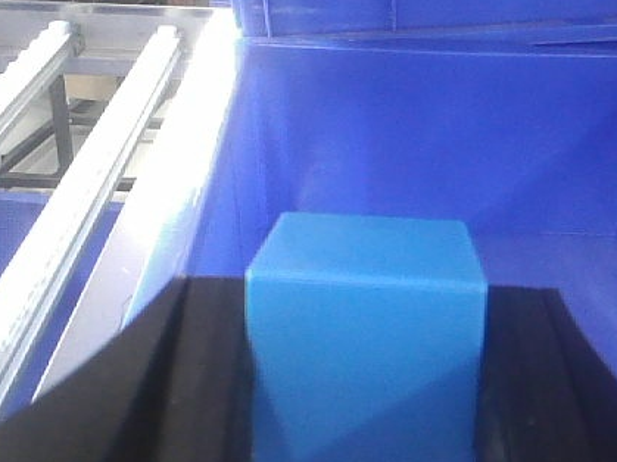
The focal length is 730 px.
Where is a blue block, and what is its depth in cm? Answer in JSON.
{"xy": [365, 306], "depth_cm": 10.2}
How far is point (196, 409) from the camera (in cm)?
8.7
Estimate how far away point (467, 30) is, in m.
0.57
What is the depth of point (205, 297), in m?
0.10
